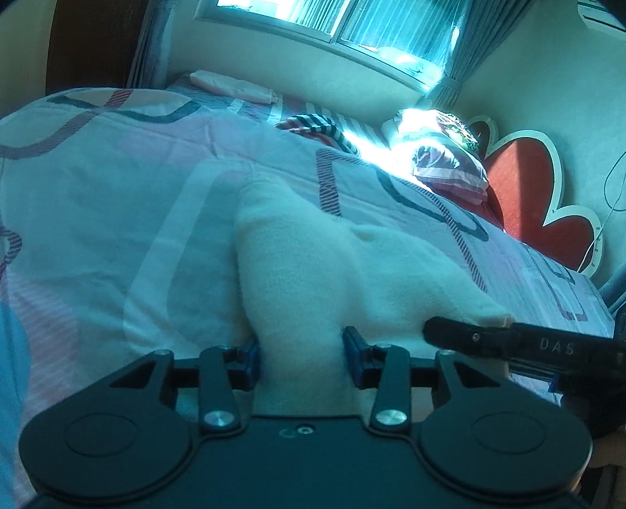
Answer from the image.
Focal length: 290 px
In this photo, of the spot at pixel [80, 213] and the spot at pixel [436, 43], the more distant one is the spot at pixel [436, 43].
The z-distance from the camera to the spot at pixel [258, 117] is 118.9 cm.
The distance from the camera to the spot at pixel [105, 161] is 22.1 cm.
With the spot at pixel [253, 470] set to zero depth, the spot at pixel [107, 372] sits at 7.4 cm.
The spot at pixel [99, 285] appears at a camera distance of 14.9 cm.
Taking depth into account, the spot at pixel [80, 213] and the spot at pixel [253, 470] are 22.4 cm apart.
